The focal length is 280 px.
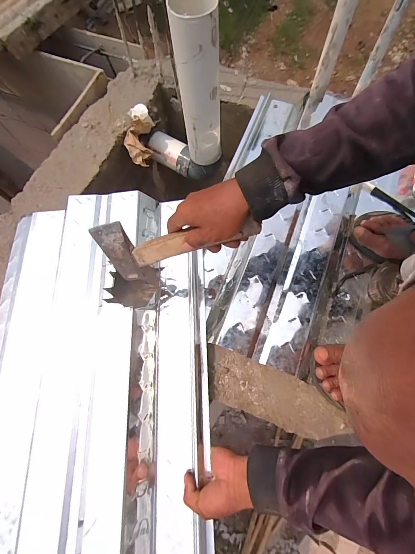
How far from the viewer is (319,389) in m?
0.488

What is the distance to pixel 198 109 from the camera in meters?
0.527

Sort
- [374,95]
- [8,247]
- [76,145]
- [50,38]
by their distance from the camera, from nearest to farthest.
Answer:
[374,95] → [8,247] → [76,145] → [50,38]

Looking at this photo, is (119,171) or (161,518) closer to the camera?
(161,518)

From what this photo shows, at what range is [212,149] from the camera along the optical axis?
62.9 cm

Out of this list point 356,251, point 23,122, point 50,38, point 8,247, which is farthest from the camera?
point 23,122

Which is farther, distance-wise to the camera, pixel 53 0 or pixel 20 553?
pixel 53 0

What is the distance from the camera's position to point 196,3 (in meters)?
0.404

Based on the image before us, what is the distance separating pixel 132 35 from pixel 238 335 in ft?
2.709

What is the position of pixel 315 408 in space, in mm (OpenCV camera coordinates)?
(180, 216, 480)

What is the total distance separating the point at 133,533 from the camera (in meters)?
0.411

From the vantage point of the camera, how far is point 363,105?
0.266 metres

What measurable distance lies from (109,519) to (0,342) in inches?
13.56

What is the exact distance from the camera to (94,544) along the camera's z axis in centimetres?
38.8

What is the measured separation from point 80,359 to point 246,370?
27.9cm

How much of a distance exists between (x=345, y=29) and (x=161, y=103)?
0.459 m

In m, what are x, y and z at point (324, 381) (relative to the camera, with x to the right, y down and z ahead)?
(0.190, 0.168, 0.464)

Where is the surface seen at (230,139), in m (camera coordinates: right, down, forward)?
(0.065, -0.390, 0.781)

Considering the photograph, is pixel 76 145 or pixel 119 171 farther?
pixel 119 171

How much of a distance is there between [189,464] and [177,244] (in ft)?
1.134

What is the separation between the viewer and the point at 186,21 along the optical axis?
0.385 metres

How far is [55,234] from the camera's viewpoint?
0.586 meters
